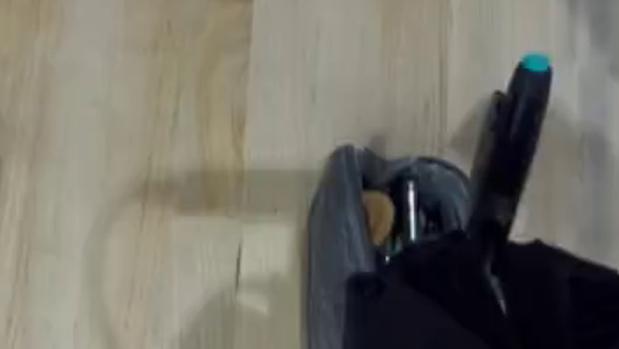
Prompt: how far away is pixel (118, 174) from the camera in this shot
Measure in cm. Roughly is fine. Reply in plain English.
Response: Pixel (118, 174) is at a depth of 43 centimeters.

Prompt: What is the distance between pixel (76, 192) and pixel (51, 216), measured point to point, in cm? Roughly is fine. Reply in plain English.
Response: Pixel (76, 192) and pixel (51, 216) are 2 centimeters apart.

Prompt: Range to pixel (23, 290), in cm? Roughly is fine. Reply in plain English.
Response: Judging by eye, pixel (23, 290) is 42 centimeters from the camera.

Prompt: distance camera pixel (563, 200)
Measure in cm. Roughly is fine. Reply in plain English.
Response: The camera is separated from pixel (563, 200) by 43 centimeters.

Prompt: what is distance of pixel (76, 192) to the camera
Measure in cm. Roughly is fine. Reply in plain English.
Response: Relative to the camera, pixel (76, 192) sits at a depth of 43 centimeters.

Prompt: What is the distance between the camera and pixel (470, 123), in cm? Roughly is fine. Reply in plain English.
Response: Pixel (470, 123) lies at roughly 43 centimeters from the camera.

